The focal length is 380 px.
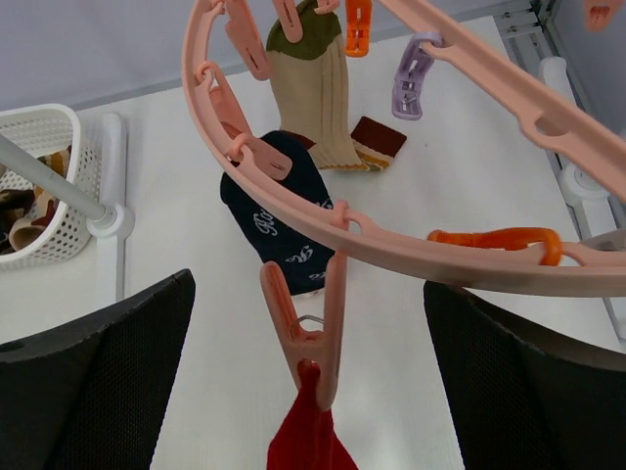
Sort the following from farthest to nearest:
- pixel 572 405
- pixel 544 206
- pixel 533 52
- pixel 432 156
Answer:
pixel 533 52 > pixel 432 156 > pixel 544 206 > pixel 572 405

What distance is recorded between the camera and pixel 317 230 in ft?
0.422

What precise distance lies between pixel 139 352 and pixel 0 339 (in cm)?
57.6

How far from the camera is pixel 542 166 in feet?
1.555

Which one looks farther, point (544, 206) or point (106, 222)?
point (106, 222)

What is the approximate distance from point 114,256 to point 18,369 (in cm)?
50.2

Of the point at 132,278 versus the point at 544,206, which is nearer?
the point at 544,206

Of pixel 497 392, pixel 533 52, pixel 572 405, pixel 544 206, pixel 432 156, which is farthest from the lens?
pixel 533 52

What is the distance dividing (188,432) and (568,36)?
2.381 ft

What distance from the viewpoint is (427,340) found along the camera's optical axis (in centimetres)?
42.5

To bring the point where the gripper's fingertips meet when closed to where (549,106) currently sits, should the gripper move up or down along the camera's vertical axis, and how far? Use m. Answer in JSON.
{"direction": "up", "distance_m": 0.059}

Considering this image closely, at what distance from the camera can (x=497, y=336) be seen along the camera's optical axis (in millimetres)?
90

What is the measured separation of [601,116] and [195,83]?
0.528 metres

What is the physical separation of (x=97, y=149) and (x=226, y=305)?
355mm

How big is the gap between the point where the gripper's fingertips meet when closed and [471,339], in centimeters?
6.5

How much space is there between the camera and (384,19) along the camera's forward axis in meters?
0.589

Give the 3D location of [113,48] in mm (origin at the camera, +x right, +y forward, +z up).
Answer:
(-313, 591, 290)

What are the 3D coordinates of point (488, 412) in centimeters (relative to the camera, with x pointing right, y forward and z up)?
(4.4, 9.5, -4.5)

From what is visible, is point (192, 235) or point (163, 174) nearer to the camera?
point (192, 235)

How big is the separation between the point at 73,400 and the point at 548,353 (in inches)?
3.73

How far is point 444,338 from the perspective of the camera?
12.6 centimetres

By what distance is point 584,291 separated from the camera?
0.107m

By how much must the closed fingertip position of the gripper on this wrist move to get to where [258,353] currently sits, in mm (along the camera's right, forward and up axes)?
(-63, 303, -123)

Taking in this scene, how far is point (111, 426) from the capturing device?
9.1 centimetres

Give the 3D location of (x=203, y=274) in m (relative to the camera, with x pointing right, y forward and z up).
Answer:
(-0.145, 0.502, -0.052)

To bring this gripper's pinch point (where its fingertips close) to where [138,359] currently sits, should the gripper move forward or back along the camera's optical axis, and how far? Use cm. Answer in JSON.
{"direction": "back", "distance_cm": 4.5}

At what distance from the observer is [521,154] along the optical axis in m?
0.484
